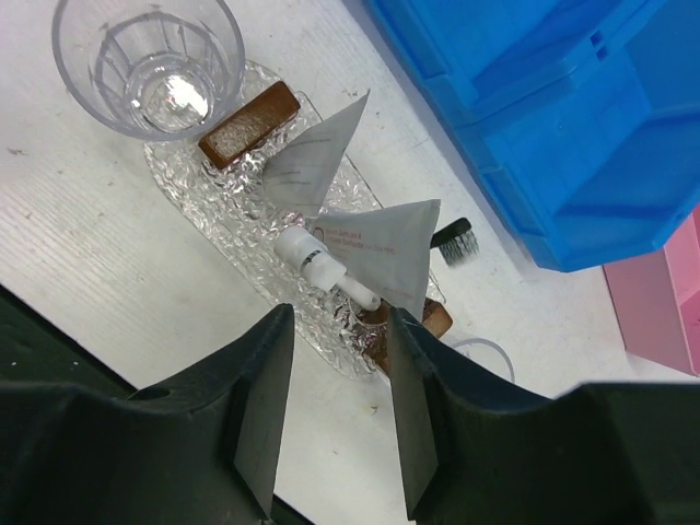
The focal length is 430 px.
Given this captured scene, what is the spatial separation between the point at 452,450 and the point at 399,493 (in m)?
0.386

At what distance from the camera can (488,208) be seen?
391mm

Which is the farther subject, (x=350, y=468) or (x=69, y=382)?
(x=350, y=468)

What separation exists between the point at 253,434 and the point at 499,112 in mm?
283

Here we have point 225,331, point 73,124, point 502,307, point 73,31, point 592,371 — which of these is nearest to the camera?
point 73,31

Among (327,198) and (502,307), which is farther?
(502,307)

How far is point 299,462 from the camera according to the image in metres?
0.358

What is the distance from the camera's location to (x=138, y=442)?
4.5cm

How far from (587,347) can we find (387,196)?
11.41 inches

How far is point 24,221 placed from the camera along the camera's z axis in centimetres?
26.9

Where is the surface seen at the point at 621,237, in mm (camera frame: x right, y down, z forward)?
(214, -18, 333)

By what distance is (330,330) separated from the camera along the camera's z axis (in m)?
0.348

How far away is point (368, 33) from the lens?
0.330 meters

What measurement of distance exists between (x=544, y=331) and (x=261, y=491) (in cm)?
40.4

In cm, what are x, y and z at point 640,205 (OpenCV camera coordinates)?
(23.9, -4.6, 34.8)

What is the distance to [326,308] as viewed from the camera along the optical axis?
344 millimetres

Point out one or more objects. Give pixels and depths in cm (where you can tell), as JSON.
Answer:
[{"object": "clear glass", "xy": [148, 56]}, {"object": "tray", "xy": [235, 219], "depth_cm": 31.2}, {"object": "brown block", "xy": [249, 123], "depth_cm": 23.0}]

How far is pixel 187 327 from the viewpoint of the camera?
1.025ft
